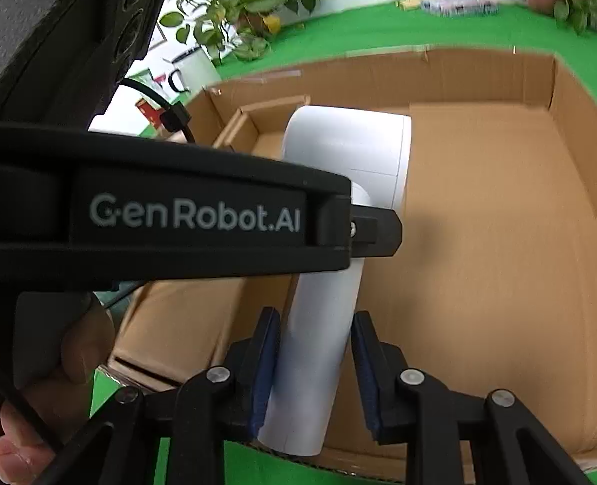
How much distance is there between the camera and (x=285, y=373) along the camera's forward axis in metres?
0.102

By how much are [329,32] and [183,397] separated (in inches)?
33.56

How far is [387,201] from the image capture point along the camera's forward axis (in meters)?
0.118

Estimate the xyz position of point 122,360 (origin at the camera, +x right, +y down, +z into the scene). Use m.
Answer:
(-0.109, 0.072, 0.157)

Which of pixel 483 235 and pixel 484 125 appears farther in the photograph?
pixel 484 125

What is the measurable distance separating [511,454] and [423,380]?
0.108ft

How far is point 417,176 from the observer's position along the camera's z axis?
0.249 meters

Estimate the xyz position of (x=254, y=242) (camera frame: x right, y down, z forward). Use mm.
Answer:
(-9, 0, 61)

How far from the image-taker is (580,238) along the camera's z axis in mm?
155

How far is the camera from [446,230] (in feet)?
0.679

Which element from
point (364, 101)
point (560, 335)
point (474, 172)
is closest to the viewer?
point (560, 335)

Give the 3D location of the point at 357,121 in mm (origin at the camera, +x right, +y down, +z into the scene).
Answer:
(24, -49, 117)

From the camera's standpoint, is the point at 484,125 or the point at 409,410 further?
the point at 484,125

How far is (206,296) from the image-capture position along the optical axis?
0.563 ft

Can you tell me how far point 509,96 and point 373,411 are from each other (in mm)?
367

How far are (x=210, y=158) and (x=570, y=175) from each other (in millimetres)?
291

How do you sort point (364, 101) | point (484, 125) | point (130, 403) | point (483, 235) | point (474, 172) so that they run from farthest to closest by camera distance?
point (364, 101) → point (484, 125) → point (474, 172) → point (483, 235) → point (130, 403)

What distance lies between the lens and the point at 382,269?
0.209 metres

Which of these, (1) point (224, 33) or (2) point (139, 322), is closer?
(2) point (139, 322)

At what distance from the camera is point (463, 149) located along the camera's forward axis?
247 mm

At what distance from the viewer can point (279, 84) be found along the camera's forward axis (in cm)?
36.4

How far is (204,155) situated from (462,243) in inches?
7.74

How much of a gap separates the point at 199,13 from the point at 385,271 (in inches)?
42.40
